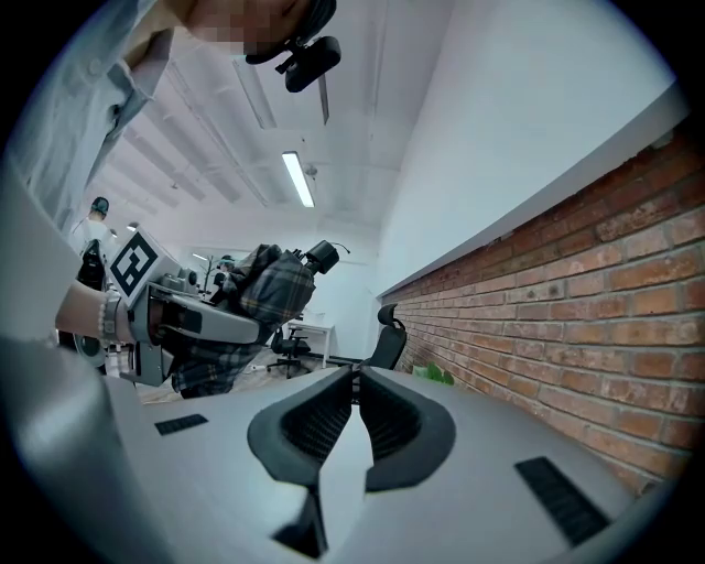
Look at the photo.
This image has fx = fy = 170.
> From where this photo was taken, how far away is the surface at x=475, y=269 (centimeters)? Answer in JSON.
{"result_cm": 72.3}
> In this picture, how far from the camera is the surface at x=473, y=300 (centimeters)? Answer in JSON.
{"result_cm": 71.7}
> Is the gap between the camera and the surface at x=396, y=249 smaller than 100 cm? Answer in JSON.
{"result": false}
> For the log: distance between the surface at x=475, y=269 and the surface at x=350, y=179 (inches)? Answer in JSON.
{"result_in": 107.1}
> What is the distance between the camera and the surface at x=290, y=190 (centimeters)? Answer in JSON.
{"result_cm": 338.1}
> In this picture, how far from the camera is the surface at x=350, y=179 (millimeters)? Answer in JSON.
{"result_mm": 2675}
